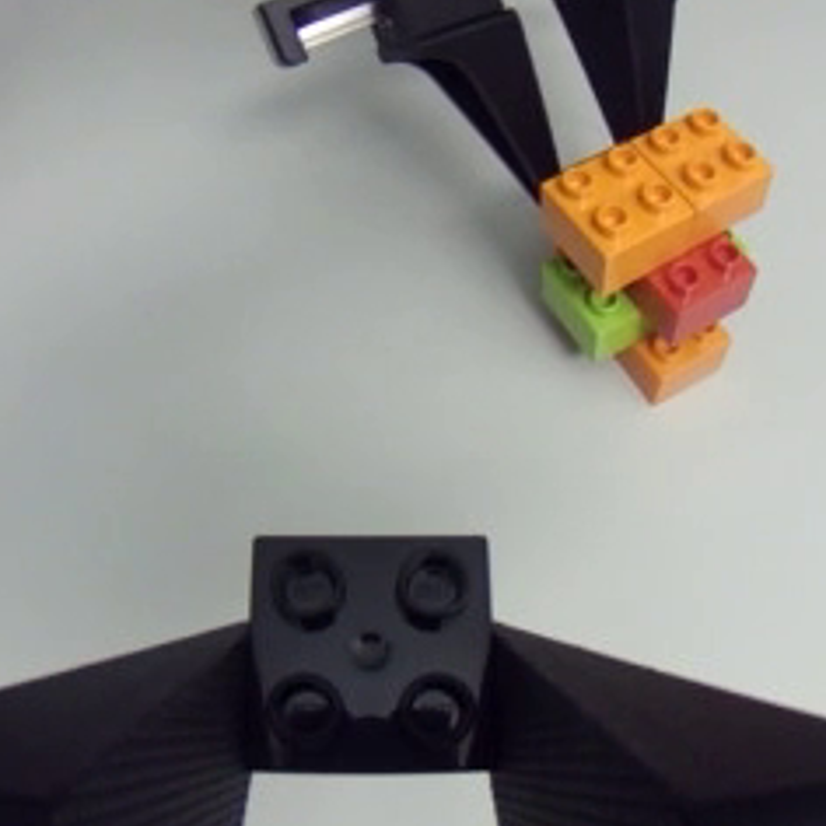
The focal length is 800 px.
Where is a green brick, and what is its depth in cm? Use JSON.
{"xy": [603, 320], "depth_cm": 23.6}
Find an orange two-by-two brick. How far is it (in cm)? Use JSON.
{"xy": [673, 187], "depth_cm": 20.6}
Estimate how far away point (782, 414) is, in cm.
25.4
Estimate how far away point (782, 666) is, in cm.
21.5
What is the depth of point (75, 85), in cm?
38.1
